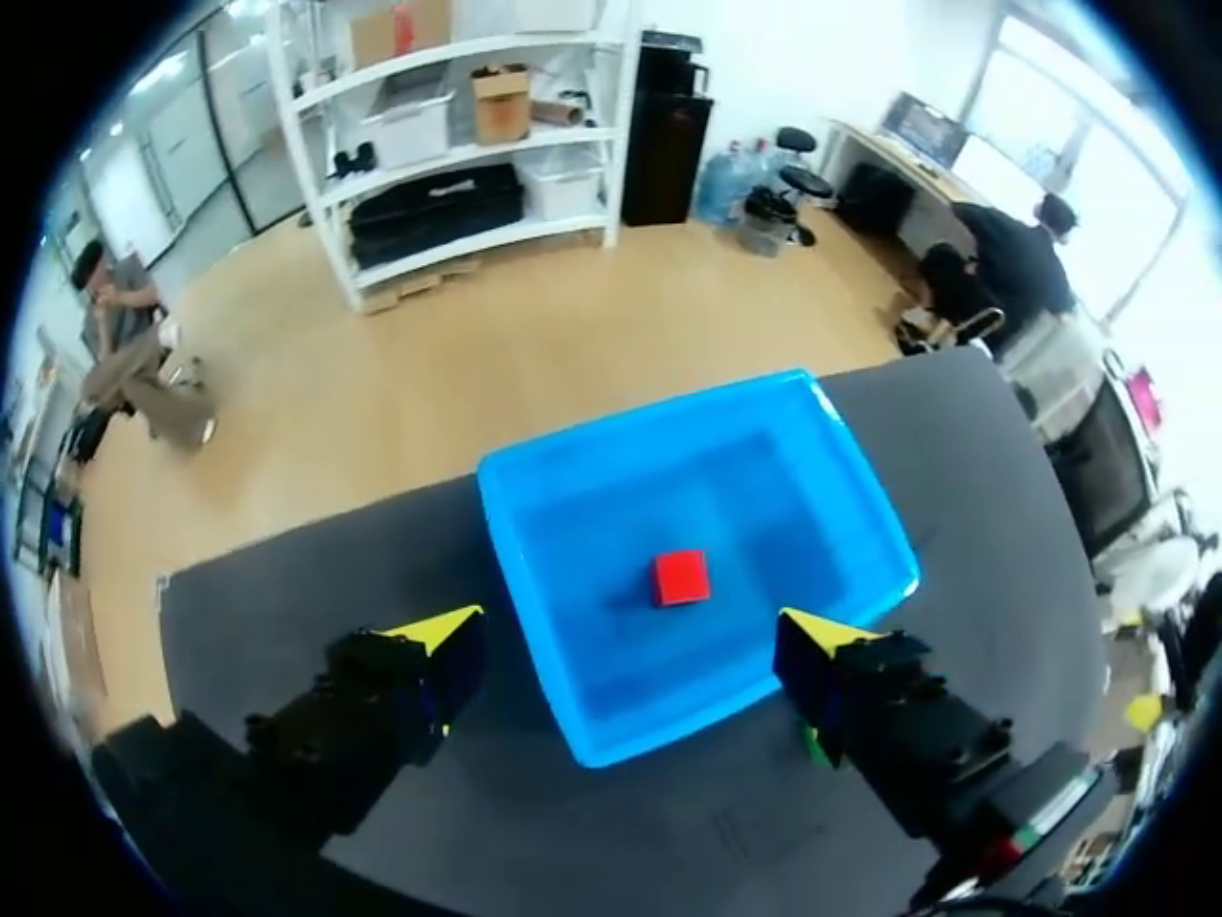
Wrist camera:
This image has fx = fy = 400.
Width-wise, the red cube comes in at 32 mm.
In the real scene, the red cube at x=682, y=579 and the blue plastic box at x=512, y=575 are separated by 98 mm, point to point.
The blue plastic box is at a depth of 179 mm.
